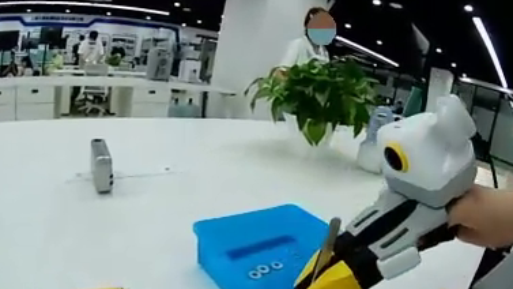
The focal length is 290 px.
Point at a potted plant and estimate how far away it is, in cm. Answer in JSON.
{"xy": [328, 94], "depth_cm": 75.9}
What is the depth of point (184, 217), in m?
0.421
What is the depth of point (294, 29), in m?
3.016
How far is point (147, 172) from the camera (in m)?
0.555
